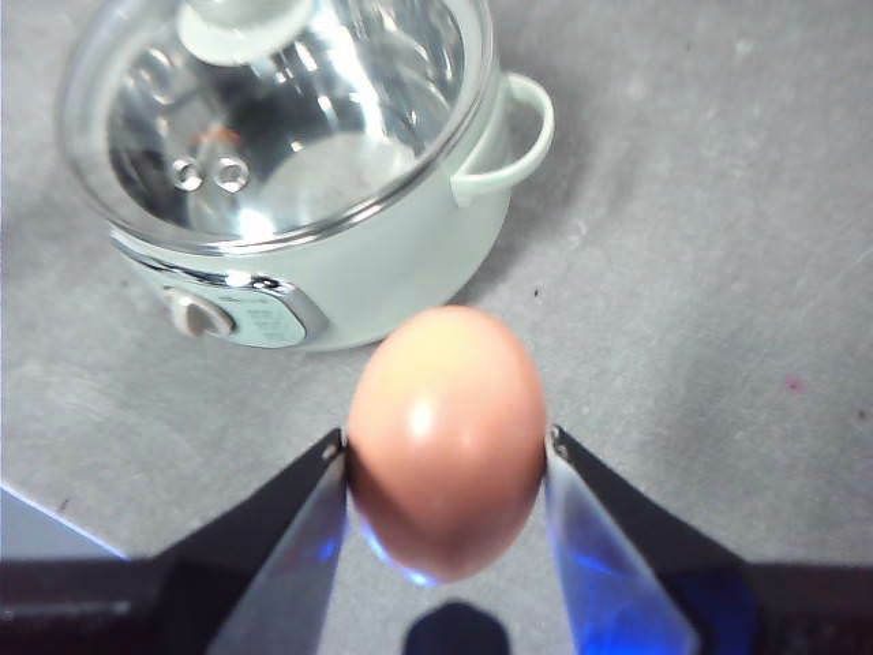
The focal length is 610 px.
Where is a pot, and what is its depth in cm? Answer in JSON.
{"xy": [328, 259], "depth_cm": 29.7}
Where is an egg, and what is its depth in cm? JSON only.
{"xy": [445, 438], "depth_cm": 10.9}
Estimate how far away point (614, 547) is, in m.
0.090
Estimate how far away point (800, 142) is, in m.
0.425
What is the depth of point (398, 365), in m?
0.118
